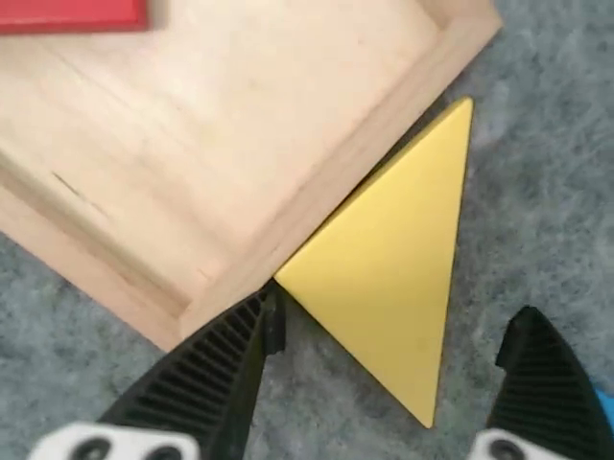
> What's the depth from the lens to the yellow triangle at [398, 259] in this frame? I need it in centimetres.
about 13 cm
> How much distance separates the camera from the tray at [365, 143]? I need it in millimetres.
about 130 mm
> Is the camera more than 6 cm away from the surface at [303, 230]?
yes
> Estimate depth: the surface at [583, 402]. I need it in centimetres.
about 8 cm
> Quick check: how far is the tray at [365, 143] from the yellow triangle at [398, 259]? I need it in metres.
about 0.04 m
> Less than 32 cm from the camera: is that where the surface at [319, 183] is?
yes
